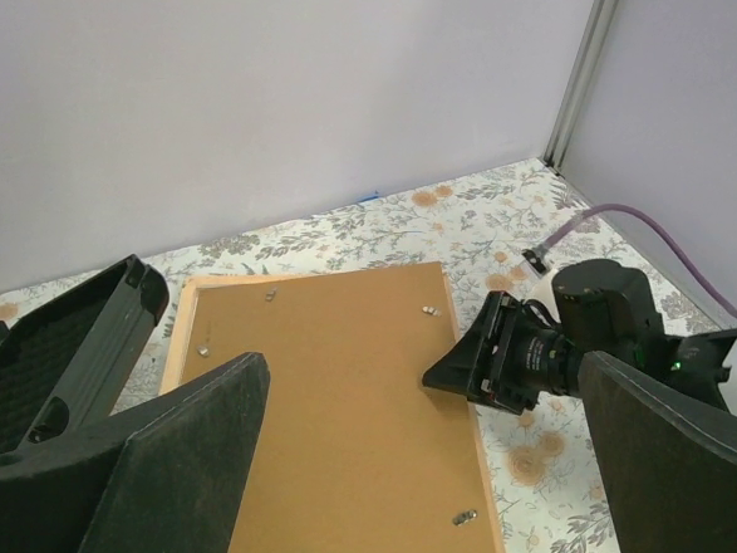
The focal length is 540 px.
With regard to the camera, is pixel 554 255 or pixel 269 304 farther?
pixel 554 255

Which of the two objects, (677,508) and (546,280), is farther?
(546,280)

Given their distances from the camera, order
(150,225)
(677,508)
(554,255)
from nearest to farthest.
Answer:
1. (677,508)
2. (150,225)
3. (554,255)

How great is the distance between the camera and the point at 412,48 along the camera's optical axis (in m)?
0.708

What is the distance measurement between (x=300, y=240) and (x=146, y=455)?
70.3 centimetres

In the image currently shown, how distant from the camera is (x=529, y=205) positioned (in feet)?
2.826

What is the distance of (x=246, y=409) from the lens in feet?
0.441

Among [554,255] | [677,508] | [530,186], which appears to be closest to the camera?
[677,508]

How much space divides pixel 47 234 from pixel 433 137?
52.5 centimetres

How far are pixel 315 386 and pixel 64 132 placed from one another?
0.372 metres

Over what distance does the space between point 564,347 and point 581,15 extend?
1.949 feet

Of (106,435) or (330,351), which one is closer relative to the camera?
(106,435)

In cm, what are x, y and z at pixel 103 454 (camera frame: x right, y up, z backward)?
(-3.7, -2.5, -8.0)

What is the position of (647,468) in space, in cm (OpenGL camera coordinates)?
(5.4, -3.7, -9.8)

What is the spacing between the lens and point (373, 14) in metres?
0.654

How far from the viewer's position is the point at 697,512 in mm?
79

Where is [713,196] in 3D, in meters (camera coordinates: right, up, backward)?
(0.495, 0.115, -0.719)

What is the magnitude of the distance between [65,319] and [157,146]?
221mm

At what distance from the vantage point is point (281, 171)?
75.5cm

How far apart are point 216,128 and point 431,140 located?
32.2 cm

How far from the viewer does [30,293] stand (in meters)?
0.704

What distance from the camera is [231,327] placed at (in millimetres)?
662

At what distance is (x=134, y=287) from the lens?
482 millimetres
